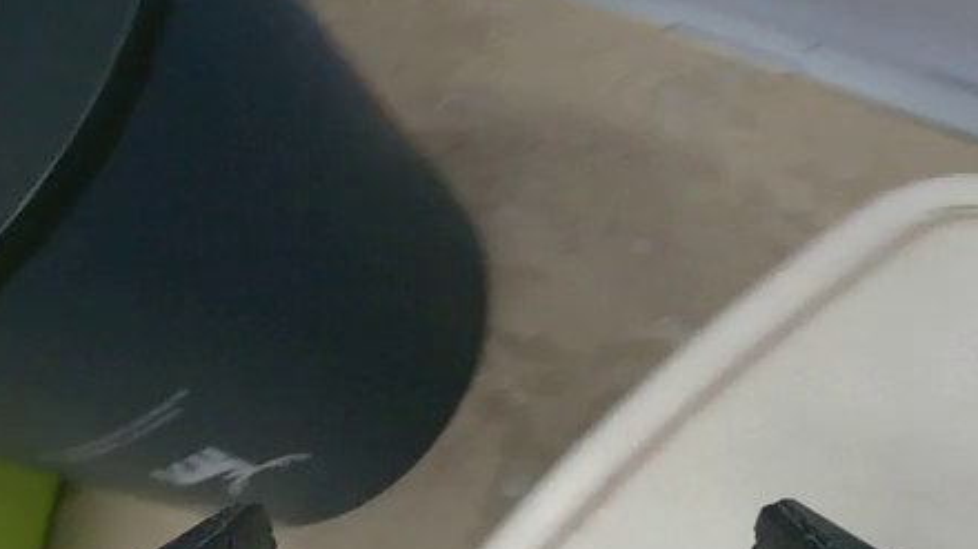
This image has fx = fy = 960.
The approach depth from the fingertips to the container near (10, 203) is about 11.2 cm.
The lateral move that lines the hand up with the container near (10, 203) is 12.8 cm to the left.
